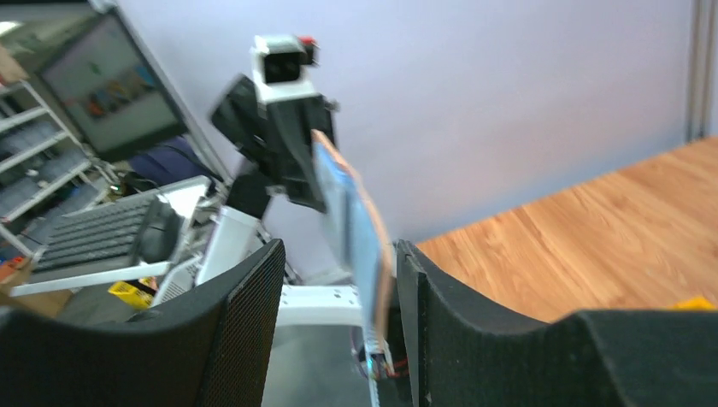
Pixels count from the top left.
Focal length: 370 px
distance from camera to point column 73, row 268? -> 26.2 in
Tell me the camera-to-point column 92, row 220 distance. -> 28.5 in
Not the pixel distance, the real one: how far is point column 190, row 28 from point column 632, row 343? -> 30.9 in
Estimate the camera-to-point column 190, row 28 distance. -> 26.0 in
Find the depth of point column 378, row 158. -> 32.5 in
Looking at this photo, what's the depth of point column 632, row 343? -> 1.3 in
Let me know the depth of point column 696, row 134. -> 32.7 in
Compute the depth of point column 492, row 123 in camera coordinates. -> 31.6 in
